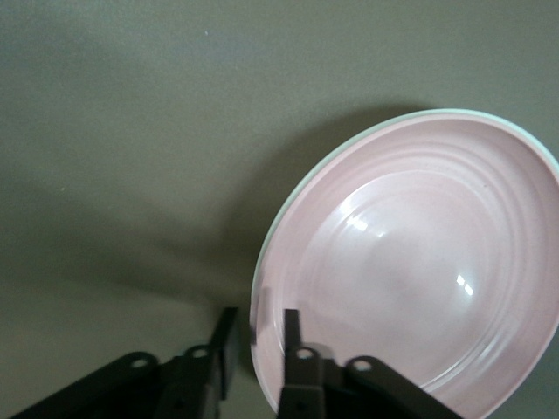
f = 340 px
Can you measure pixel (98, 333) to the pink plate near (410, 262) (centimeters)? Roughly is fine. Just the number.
18
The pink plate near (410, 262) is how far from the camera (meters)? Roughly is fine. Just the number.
0.20
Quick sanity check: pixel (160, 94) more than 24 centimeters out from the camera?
Nope
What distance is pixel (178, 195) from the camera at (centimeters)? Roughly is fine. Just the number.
17
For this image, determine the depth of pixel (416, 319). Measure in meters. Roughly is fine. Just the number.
0.21
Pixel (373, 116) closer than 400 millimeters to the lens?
Yep
